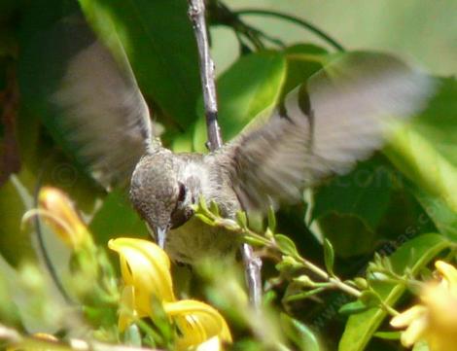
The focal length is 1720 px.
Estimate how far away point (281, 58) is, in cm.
38.7
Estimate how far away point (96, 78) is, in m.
0.408
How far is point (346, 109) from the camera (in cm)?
36.7
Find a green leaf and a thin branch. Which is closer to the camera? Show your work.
Green leaf: pixel (244, 93), depth ≈ 38.4 cm
Thin branch: pixel (294, 21), depth ≈ 47.6 cm
Compare the depths: 38.4 < 47.6
Closer to the camera: green leaf
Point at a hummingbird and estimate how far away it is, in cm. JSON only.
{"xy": [246, 159], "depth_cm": 40.5}
